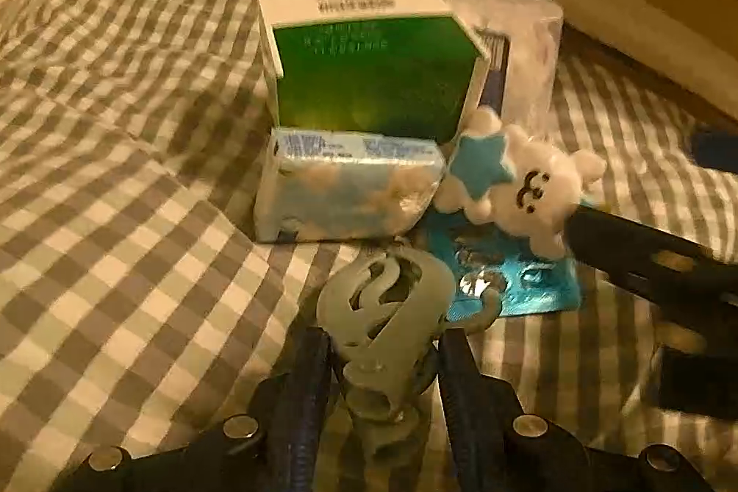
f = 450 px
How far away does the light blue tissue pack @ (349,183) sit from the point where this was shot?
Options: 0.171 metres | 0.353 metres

0.171 metres

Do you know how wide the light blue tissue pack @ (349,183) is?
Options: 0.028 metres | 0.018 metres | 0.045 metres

0.045 metres

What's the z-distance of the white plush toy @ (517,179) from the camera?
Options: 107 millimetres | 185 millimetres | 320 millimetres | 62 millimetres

185 millimetres

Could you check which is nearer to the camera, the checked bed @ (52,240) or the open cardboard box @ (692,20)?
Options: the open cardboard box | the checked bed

the checked bed

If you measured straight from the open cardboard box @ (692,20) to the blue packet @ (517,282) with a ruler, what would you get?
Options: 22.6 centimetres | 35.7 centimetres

22.6 centimetres

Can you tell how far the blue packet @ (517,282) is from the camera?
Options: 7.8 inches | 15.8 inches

7.8 inches

